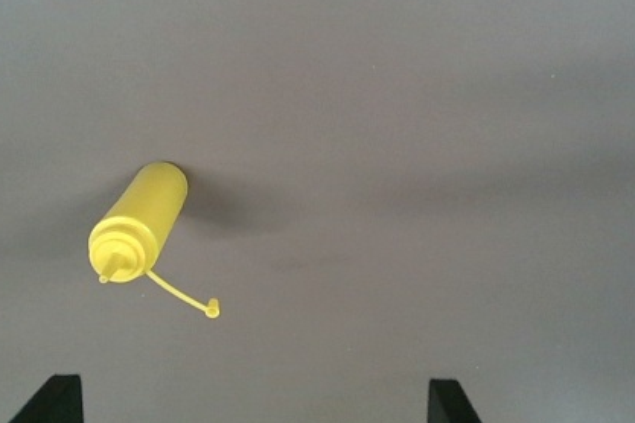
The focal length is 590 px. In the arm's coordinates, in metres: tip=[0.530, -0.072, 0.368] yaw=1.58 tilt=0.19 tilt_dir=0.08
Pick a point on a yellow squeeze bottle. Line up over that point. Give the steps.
Yellow squeeze bottle: at (128, 239)
Going straight down, the gripper lands at: (275, 120)
Gap right in the picture ~ -0.098 m
Gap up in the picture ~ -0.051 m
Picture right, in the arm's axes = (cos(yaw), sin(yaw)) = (cos(1.58), sin(1.58)) = (-0.009, 1.000)
Picture up, in the arm's axes = (-sin(yaw), cos(yaw)) = (-1.000, -0.009)
Move = gap right * picture right + gap up * picture up = -0.098 * (-0.009, 1.000) + (-0.051) * (-1.000, -0.009) = (0.052, -0.098) m
Goal = tip + move = (0.530, -0.072) + (0.052, -0.098) = (0.582, -0.170) m
Distance to move = sqrt(0.052**2 + (-0.098)**2) = 0.111 m
Lined up before moving (within 0.02 m)? 0.111 >= 0.02, so no
